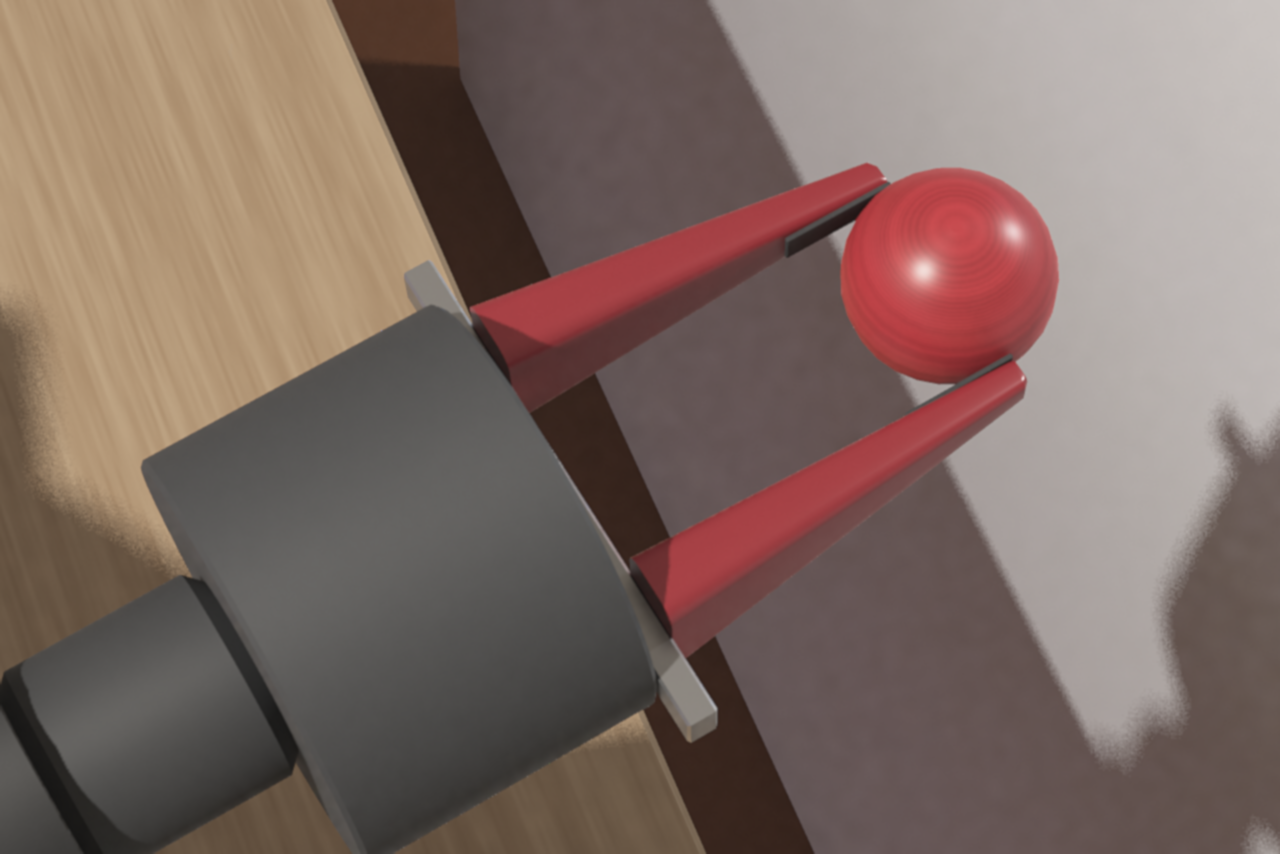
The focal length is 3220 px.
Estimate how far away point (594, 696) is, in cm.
54.7
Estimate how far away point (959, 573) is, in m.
1.31
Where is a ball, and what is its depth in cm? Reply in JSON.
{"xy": [949, 274], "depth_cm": 56.9}
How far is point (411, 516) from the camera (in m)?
0.53
